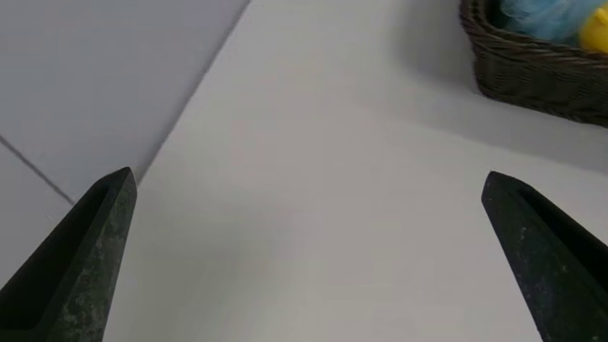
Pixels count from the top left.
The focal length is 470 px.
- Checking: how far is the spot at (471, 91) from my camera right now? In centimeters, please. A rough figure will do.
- 45 cm
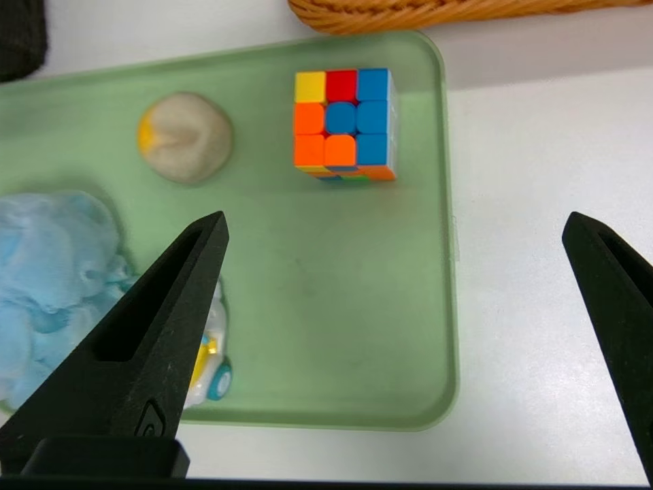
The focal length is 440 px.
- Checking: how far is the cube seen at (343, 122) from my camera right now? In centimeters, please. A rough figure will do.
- 25 cm
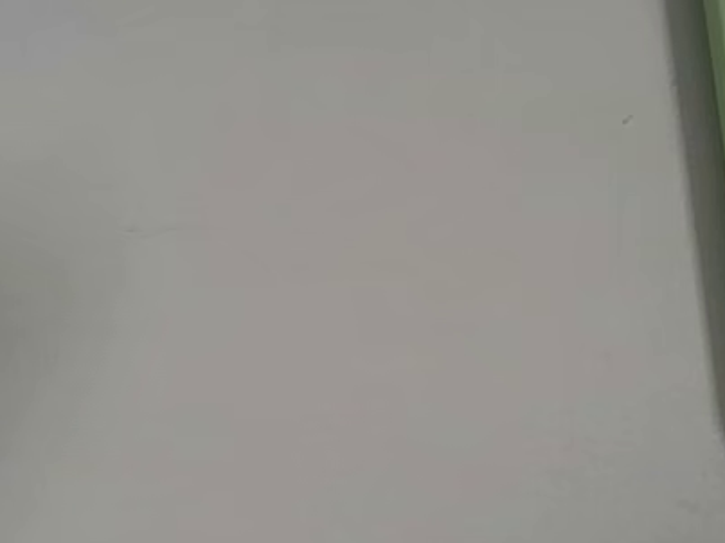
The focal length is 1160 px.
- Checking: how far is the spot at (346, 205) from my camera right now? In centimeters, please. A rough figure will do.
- 30 cm
